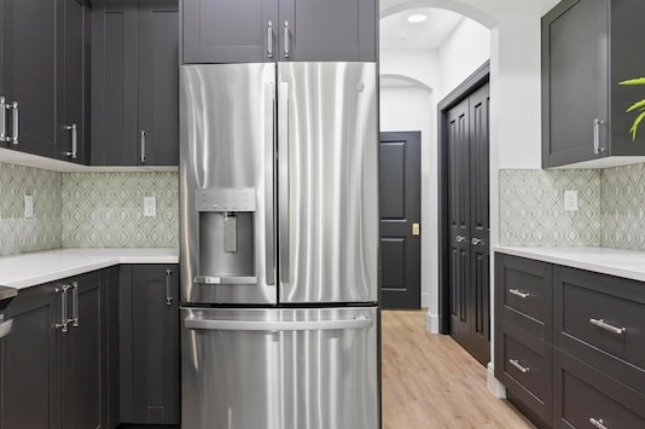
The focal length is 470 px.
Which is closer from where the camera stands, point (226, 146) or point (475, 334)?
point (226, 146)

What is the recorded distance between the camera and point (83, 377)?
2.04m

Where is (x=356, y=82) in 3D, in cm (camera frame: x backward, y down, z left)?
(-221, -62, -16)

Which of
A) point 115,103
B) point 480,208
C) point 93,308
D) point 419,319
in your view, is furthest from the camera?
point 419,319

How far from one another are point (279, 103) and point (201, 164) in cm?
47

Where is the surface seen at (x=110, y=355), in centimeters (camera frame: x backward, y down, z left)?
(-228, 70, 105)

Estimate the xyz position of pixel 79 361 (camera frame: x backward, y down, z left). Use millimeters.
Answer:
(-1995, 638, 1054)

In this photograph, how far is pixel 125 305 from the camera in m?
2.36

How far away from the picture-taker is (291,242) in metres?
2.20

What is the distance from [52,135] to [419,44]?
3.52 meters

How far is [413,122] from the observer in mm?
5793

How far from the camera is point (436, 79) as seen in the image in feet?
15.6

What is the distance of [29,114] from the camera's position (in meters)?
1.99

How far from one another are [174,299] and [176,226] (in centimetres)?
70

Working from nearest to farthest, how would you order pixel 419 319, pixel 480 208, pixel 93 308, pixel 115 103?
1. pixel 93 308
2. pixel 115 103
3. pixel 480 208
4. pixel 419 319

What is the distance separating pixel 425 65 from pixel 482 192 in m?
1.75

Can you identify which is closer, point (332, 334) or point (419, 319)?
point (332, 334)

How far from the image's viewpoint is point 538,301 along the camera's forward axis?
97.7 inches

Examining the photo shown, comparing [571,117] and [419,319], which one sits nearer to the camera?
[571,117]

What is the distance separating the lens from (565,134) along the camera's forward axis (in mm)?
2703

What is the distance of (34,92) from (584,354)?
8.77 feet

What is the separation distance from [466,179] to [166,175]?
2469 mm

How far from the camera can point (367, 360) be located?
7.38 feet
